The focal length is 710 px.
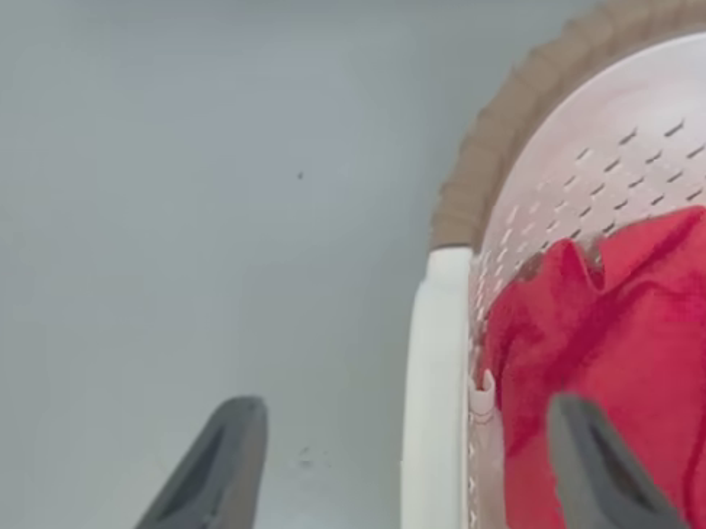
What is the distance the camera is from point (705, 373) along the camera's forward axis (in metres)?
0.214

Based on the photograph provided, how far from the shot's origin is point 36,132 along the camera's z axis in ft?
0.990

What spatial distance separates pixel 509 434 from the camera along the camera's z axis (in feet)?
0.734

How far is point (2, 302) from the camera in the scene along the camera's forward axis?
292mm

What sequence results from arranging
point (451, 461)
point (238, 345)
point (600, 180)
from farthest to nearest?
point (238, 345) > point (600, 180) > point (451, 461)

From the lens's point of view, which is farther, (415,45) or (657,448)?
(415,45)

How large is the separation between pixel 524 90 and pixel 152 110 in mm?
197

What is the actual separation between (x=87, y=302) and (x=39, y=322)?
2.1 centimetres

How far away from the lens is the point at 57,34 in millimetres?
308

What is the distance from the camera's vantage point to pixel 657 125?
0.578 feet

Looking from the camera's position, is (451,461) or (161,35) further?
(161,35)

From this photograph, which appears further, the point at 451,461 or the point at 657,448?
the point at 657,448

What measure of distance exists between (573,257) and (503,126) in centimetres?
9.4

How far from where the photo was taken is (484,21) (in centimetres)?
28.5

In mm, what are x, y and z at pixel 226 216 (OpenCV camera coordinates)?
(-50, -19, 287)

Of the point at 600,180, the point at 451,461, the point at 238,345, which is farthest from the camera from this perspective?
the point at 238,345

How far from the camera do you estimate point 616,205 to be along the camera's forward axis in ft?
0.698

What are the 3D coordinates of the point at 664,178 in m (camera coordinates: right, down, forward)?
(0.091, -0.025, 0.201)

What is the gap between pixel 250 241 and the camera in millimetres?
284

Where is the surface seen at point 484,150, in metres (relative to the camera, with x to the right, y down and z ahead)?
(0.025, -0.022, 0.136)

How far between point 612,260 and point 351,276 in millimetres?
101

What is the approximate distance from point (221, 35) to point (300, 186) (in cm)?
7.2
